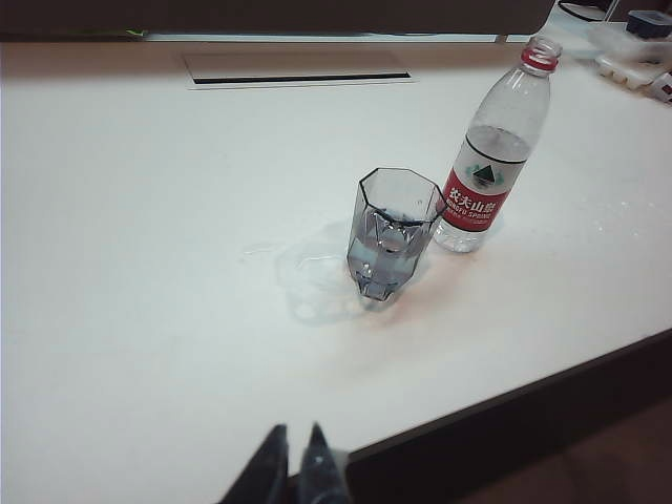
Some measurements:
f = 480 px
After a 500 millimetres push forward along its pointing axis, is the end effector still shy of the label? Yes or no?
No.
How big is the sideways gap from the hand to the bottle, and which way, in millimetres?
Right: 151 millimetres.
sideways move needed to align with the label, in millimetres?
Right: 139 millimetres.
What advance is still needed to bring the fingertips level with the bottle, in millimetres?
376 millimetres.
